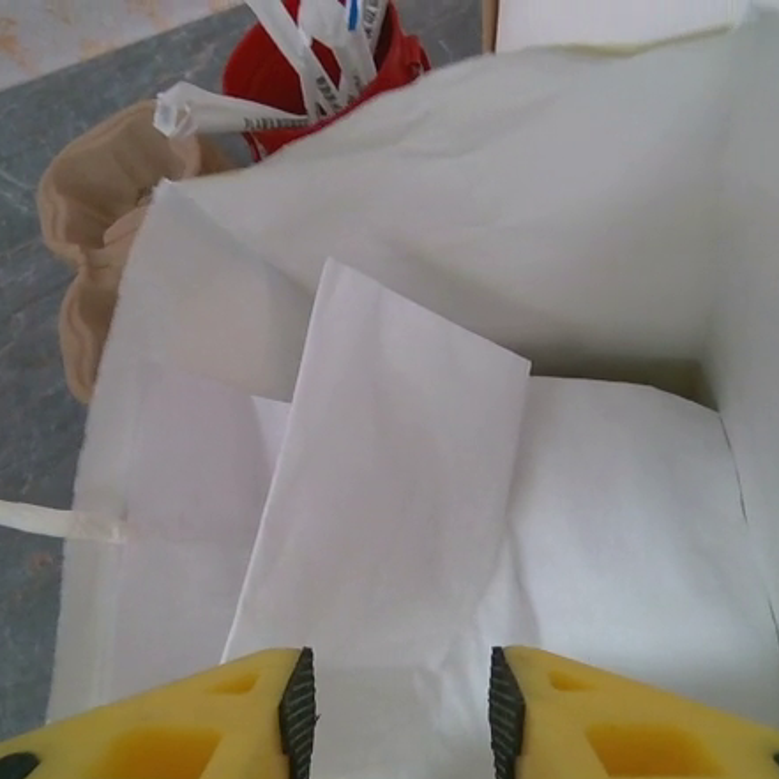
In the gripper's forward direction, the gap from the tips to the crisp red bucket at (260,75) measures 354mm.
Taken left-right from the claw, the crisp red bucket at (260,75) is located 77mm left.
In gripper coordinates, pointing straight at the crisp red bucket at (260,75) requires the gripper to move up.
